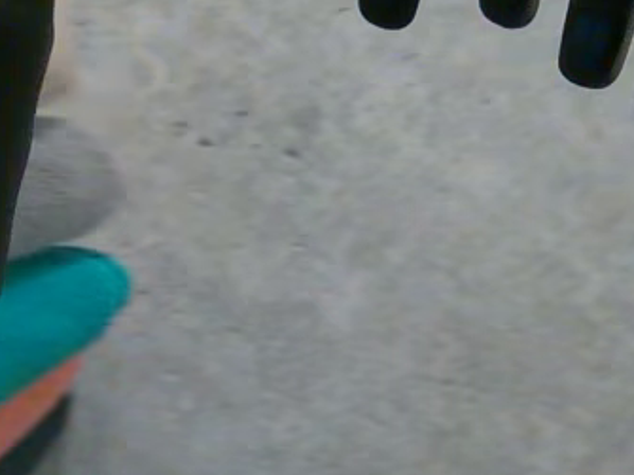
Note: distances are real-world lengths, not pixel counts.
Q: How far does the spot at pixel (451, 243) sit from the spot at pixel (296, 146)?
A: Around 16.7 centimeters, point to point.
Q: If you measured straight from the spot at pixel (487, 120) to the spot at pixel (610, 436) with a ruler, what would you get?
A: Around 35.5 centimeters, point to point.
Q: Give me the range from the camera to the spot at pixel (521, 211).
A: Maybe 68.3 centimeters.
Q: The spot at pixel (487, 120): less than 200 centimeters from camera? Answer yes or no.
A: Yes
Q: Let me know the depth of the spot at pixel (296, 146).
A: Maybe 65.5 centimeters.
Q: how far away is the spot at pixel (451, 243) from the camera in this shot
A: Roughly 68.5 centimeters from the viewpoint.
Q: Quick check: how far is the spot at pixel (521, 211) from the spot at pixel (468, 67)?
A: Around 13.9 centimeters, point to point.
